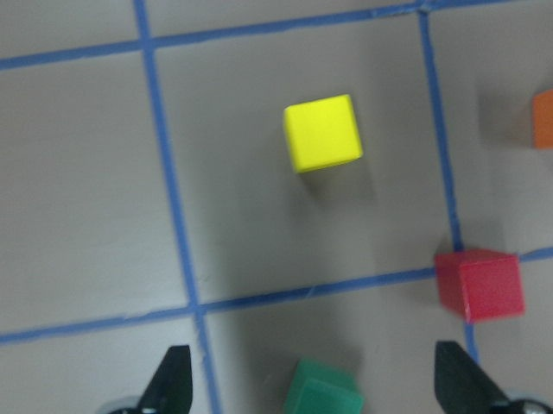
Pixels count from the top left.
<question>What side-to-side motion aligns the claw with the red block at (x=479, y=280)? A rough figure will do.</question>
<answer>right 14 centimetres</answer>
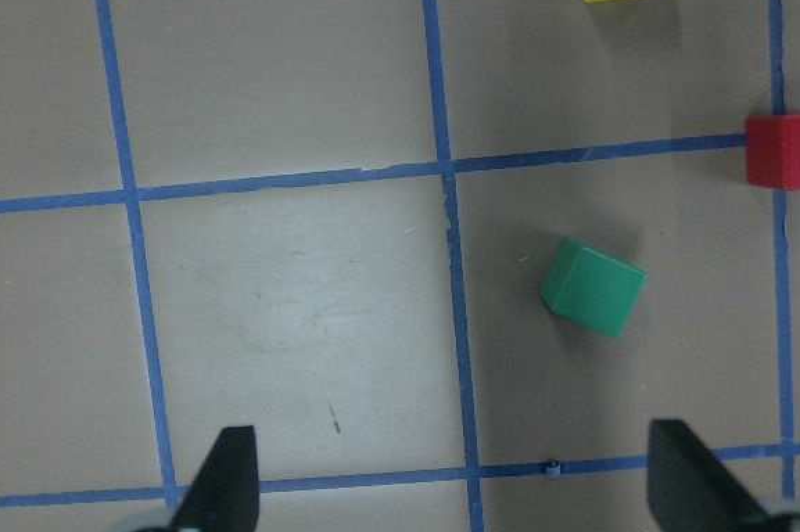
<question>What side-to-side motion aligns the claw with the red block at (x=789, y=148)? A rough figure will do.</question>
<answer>right 24 centimetres</answer>
